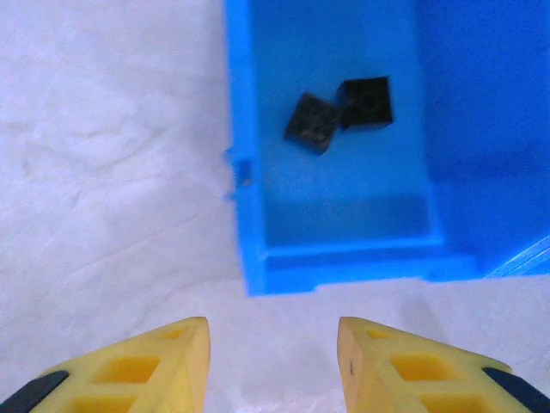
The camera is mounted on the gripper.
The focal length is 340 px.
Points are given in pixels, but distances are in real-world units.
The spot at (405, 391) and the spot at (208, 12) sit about 10.7 in from each other.
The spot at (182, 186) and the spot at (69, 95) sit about 4.2 in from each other.
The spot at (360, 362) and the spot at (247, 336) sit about 7.6 in from each other.
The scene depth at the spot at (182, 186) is 9.8 in.
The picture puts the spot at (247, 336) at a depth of 9.9 in.
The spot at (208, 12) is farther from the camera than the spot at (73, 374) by 7.4 in.
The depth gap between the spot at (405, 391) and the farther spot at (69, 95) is 7.4 in.
